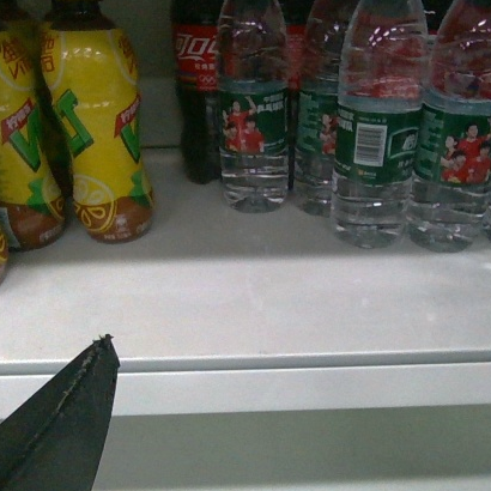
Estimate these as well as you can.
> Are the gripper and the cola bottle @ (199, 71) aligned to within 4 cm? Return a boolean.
False
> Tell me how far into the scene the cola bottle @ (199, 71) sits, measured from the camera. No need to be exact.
About 45 cm
